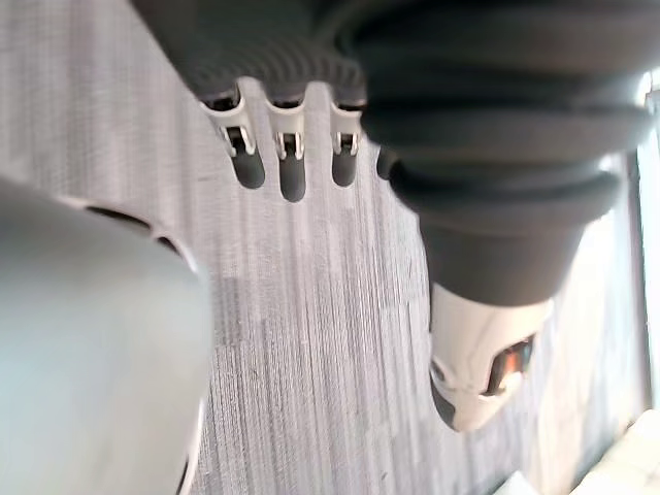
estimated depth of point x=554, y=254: 7.5cm.
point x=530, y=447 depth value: 110.4cm.
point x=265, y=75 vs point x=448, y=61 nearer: Point x=448, y=61.
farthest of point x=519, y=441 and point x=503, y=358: Point x=519, y=441.
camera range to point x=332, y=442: 70.4cm.
